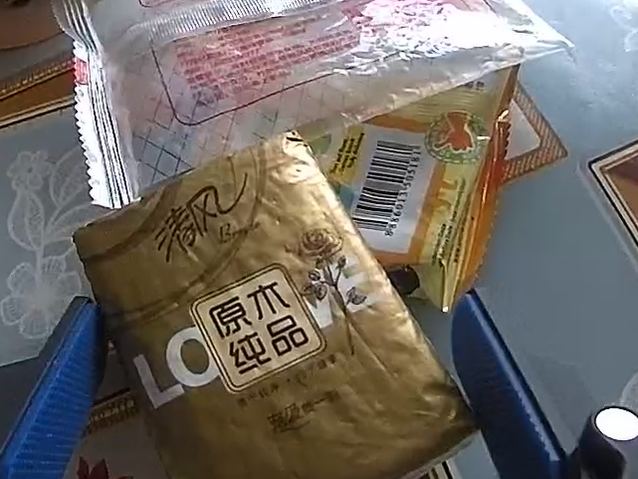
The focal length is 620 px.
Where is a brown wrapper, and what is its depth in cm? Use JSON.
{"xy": [290, 381], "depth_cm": 10.0}
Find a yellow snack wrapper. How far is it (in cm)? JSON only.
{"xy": [417, 174], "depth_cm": 13.9}
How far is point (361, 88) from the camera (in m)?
0.15
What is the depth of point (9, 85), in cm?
18.2
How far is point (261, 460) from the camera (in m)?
0.09
